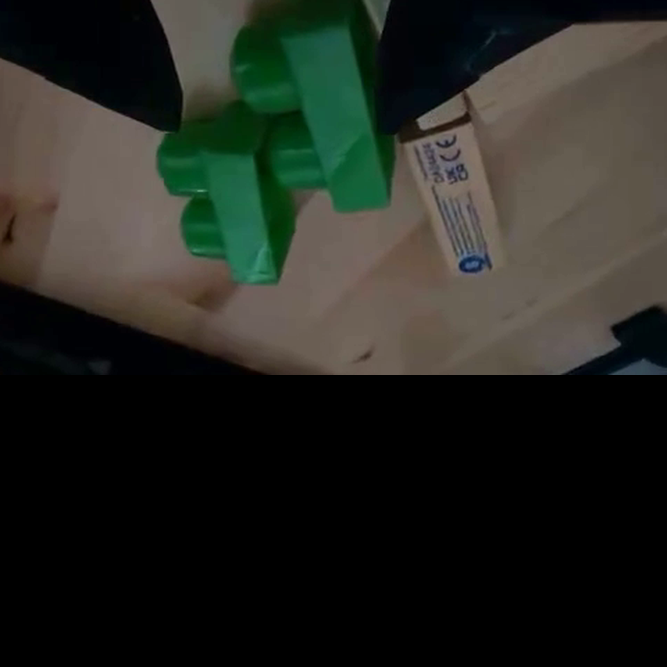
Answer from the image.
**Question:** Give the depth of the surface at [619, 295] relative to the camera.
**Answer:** 8.7 in

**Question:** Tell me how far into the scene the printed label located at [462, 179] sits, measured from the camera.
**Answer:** 6.6 in

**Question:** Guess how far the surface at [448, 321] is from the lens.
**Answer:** 9.5 in

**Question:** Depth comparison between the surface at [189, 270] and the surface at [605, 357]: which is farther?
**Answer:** the surface at [605, 357]

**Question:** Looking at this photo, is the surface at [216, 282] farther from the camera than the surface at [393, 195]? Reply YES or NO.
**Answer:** YES

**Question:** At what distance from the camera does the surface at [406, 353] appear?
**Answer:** 10.3 in

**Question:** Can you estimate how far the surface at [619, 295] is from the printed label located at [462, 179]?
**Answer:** 4.8 in

